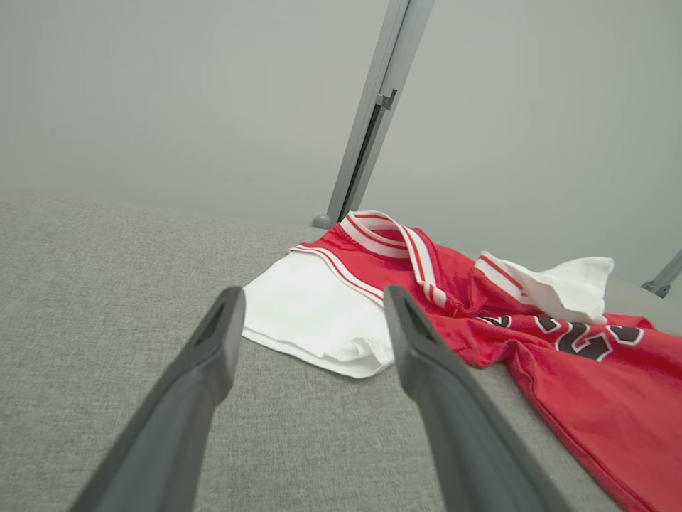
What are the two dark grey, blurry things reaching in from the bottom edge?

Gripper fingers

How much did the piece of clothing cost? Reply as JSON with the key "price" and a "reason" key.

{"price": null, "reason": "The photo does not show what the clothing cost."}

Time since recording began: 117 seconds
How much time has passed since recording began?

117 seconds have passed since recording began.

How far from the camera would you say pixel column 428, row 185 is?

approx. 75.1 centimeters

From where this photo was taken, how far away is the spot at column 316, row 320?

approx. 24.5 centimeters

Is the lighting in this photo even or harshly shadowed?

Even, soft lighting

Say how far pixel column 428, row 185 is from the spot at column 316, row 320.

approx. 57.8 centimeters

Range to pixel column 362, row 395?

approx. 20.6 centimeters

